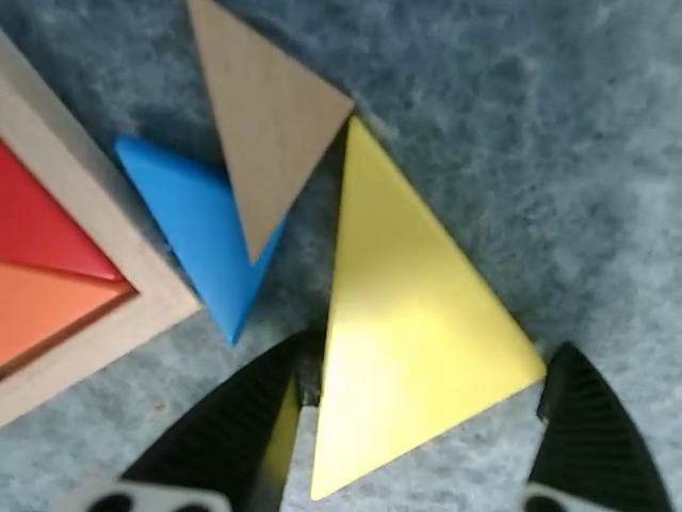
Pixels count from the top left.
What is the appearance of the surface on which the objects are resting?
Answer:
A mottled grey surface
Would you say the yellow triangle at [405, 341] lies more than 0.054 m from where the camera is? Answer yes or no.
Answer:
Yes
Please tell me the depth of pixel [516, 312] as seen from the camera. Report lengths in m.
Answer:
Approximately 0.111 m
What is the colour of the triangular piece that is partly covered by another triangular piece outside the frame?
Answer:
The partly covered triangular piece is blue.
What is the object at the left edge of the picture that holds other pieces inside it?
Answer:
A light wooden tray or frame
